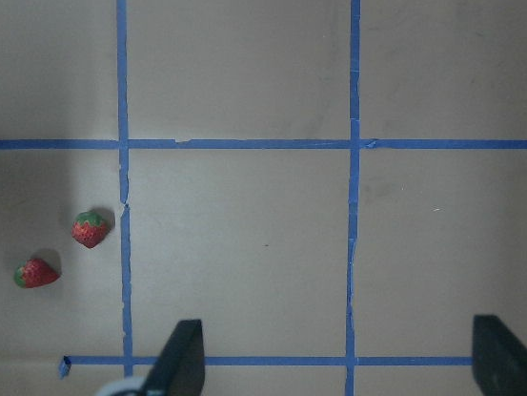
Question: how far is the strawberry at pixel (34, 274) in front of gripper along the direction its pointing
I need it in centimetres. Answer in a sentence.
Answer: Measured along the approach axis, the fingertips are short of the strawberry at pixel (34, 274) by 27.7 cm.

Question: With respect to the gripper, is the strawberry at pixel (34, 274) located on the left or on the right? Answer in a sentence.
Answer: To bring the tool in line with the strawberry at pixel (34, 274), nudge it left.

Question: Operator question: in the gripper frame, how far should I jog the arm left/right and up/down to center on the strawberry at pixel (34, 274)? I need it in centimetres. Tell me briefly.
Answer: You'd move 28.6 cm to the left and 7.9 cm down.

